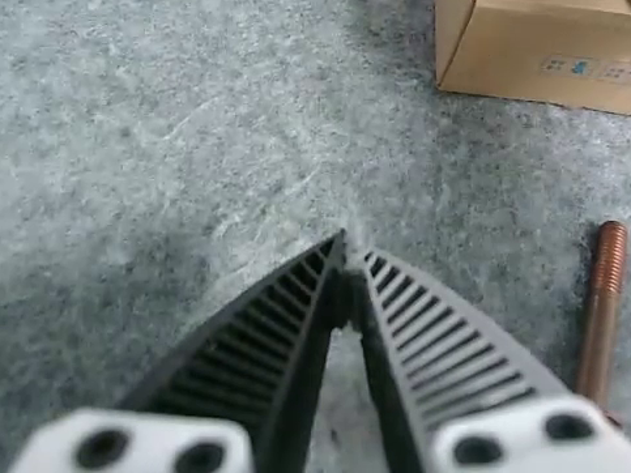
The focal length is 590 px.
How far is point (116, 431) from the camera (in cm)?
7.3
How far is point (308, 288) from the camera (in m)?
0.12
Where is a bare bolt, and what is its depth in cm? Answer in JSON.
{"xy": [601, 303], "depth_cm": 19.1}
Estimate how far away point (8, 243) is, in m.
0.18
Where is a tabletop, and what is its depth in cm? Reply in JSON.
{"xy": [163, 41], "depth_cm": 22.2}
